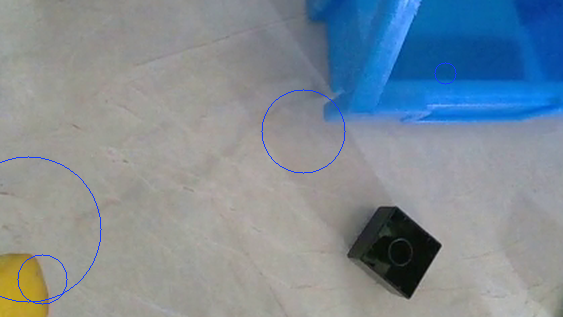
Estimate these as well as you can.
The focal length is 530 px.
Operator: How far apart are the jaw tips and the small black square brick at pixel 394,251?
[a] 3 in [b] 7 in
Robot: b
